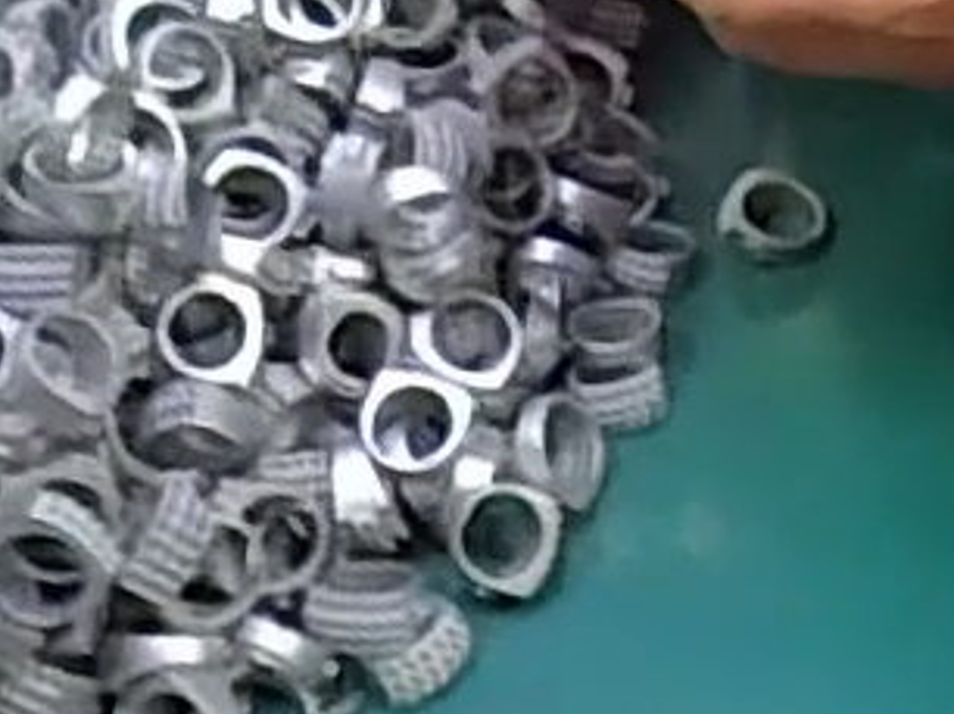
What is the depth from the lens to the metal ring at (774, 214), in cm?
51.4
